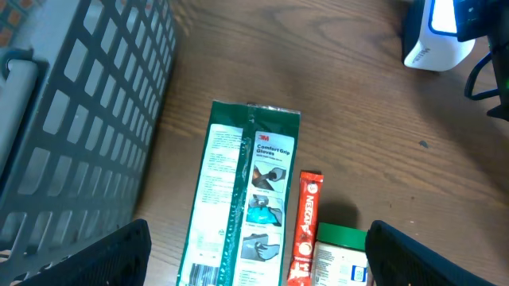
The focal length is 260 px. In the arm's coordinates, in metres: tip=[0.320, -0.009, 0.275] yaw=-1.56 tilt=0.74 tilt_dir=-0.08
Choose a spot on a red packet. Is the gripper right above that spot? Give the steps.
Red packet: at (312, 179)
Spot straight below the gripper: (239, 222)
Gap right in the picture ~ 0.105 m
Gap up in the picture ~ 0.060 m
Picture right, in the arm's axes = (cos(yaw), sin(yaw)) = (cos(-1.56), sin(-1.56)) = (0.011, -1.000)
Picture up, in the arm's axes = (-sin(yaw), cos(yaw)) = (1.000, 0.011)
Move = gap right * picture right + gap up * picture up = 0.105 * (0.011, -1.000) + 0.060 * (1.000, 0.011) = (0.061, -0.104) m
New position = tip + move = (0.320, -0.009) + (0.061, -0.104) = (0.381, -0.113) m
Length of the move = sqrt(0.061**2 + (-0.104)**2) = 0.121 m
Lined up (within 0.02 m)? 0.121 >= 0.02, so no
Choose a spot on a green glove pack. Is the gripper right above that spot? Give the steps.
Green glove pack: at (234, 247)
Spot straight below the gripper: (239, 222)
Gap right in the picture ~ -0.006 m
Gap up in the picture ~ -0.033 m
Picture right, in the arm's axes = (cos(yaw), sin(yaw)) = (cos(-1.56), sin(-1.56)) = (0.011, -1.000)
Picture up, in the arm's axes = (-sin(yaw), cos(yaw)) = (1.000, 0.011)
Move = gap right * picture right + gap up * picture up = -0.006 * (0.011, -1.000) + (-0.033) * (1.000, 0.011) = (-0.033, 0.006) m
New position = tip + move = (0.320, -0.009) + (-0.033, 0.006) = (0.287, -0.003) m
Length of the move = sqrt((-0.033)**2 + 0.006**2) = 0.034 m
Lined up (within 0.02 m)? 0.034 >= 0.02, so no
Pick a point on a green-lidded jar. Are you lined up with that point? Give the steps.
Green-lidded jar: at (339, 259)
Spot straight below the gripper: (239, 222)
Gap right in the picture ~ 0.118 m
Gap up in the picture ~ -0.040 m
Picture right, in the arm's axes = (cos(yaw), sin(yaw)) = (cos(-1.56), sin(-1.56)) = (0.011, -1.000)
Picture up, in the arm's axes = (-sin(yaw), cos(yaw)) = (1.000, 0.011)
Move = gap right * picture right + gap up * picture up = 0.118 * (0.011, -1.000) + (-0.040) * (1.000, 0.011) = (-0.039, -0.118) m
New position = tip + move = (0.320, -0.009) + (-0.039, -0.118) = (0.281, -0.127) m
Length of the move = sqrt((-0.039)**2 + (-0.118)**2) = 0.124 m
Lined up (within 0.02 m)? 0.124 >= 0.02, so no
